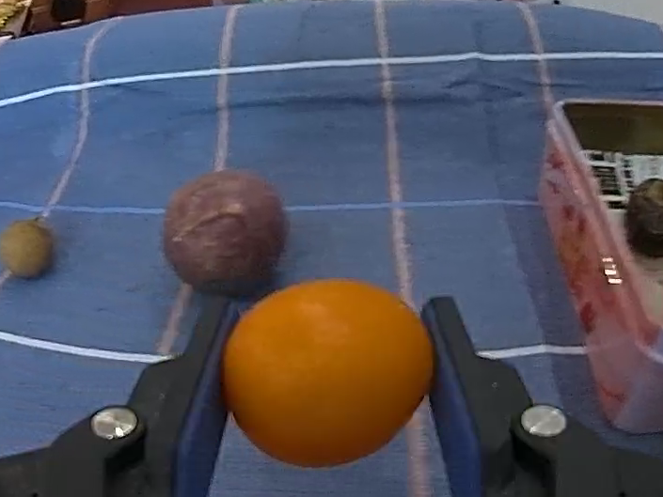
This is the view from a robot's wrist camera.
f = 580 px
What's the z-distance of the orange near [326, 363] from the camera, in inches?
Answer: As far as I can tell, the orange near [326, 363] is 3.6 in from the camera.
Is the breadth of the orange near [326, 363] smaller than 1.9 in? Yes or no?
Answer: Yes
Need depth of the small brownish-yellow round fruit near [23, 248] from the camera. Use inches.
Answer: Along the camera's viewing axis, the small brownish-yellow round fruit near [23, 248] is 9.0 in out.
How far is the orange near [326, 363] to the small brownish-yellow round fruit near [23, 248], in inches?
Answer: From the orange near [326, 363] to the small brownish-yellow round fruit near [23, 248] it is 7.6 in.
